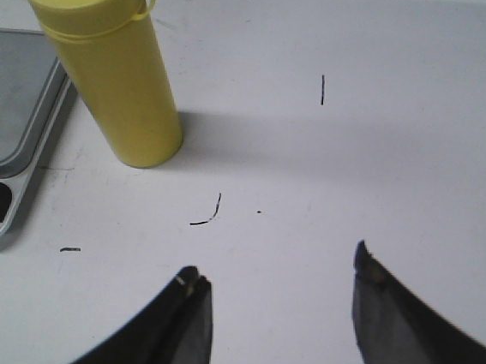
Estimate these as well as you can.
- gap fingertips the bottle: 19.6 cm
